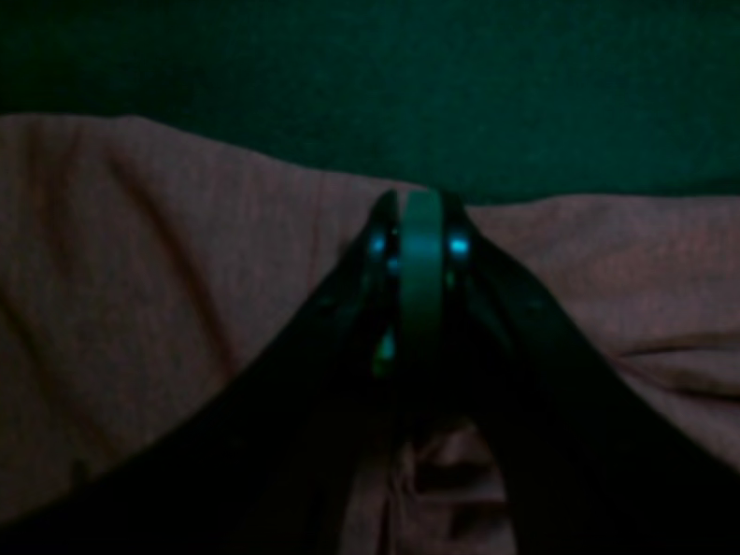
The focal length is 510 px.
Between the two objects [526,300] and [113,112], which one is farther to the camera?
[113,112]

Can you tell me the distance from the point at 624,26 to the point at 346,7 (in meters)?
0.071

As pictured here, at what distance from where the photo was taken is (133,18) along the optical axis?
13.6 centimetres

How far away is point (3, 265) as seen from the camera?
142 mm

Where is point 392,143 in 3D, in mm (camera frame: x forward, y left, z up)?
(135, -6, 35)

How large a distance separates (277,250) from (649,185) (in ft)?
0.332

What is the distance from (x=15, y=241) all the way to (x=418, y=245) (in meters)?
0.112

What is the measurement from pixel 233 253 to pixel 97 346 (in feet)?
0.143

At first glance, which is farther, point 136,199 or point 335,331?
point 136,199

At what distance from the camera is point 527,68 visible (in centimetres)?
12.8

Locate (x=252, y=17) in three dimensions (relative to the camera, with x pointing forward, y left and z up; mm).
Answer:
(133, 29, 66)

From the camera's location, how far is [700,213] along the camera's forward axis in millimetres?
128

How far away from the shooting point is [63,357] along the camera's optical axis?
14.5 cm

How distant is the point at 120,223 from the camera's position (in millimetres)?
141

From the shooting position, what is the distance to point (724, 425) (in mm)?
129

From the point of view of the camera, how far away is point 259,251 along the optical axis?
0.455ft

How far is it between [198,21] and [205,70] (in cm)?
1.2

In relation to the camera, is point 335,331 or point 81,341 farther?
point 81,341

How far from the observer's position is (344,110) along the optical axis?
0.135 metres

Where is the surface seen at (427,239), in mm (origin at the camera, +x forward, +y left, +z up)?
(89, -10, 7)

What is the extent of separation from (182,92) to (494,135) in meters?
0.082
